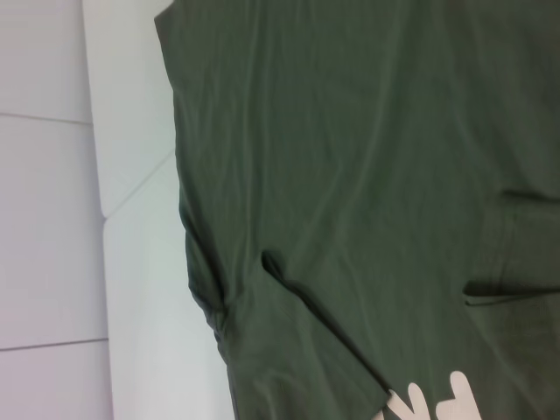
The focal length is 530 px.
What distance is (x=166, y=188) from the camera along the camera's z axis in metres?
0.680

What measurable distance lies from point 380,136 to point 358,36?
0.078 metres

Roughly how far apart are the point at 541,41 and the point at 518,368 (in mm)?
167

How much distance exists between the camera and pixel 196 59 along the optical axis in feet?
1.956

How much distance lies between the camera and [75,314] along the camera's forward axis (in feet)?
2.871

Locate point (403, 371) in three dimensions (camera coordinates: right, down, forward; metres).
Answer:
(0.077, 0.103, 0.344)

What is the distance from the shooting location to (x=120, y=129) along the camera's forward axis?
835mm

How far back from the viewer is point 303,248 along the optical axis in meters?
0.432

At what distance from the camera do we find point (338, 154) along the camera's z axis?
39.9 centimetres

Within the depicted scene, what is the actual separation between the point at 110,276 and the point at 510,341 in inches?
28.04

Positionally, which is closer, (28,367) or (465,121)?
(465,121)

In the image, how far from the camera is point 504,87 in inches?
11.24

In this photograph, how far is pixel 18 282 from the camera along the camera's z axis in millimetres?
839

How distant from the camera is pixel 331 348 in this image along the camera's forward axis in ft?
1.295

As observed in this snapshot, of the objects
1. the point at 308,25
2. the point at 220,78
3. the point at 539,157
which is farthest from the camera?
the point at 220,78

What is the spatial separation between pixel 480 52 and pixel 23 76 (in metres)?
0.849

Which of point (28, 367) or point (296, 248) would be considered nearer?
point (296, 248)

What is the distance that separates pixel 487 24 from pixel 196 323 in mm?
437

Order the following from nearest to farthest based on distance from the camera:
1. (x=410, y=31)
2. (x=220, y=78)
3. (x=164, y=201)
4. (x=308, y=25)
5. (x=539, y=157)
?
(x=539, y=157) < (x=410, y=31) < (x=308, y=25) < (x=220, y=78) < (x=164, y=201)

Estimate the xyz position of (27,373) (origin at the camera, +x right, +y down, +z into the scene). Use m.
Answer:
(-0.391, 0.245, 0.813)

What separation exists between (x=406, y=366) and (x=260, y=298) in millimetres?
164

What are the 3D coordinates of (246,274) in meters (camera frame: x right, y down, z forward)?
(-0.037, 0.059, 0.500)

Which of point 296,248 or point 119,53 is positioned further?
point 119,53
